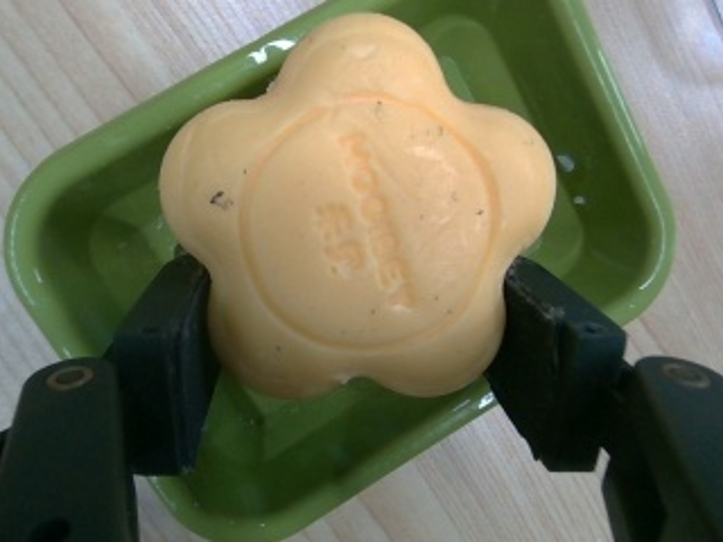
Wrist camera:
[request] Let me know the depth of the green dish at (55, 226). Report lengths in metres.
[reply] 0.09 metres, roughly.
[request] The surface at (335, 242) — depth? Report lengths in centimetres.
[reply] Maybe 7 centimetres.
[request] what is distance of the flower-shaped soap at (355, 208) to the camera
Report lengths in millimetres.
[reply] The camera is 67 millimetres from the flower-shaped soap at (355, 208).
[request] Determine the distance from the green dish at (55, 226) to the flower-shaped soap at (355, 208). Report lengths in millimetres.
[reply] About 62 millimetres.
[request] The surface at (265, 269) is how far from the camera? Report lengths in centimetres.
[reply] Looks like 7 centimetres.
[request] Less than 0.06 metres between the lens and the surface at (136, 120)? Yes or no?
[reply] No.
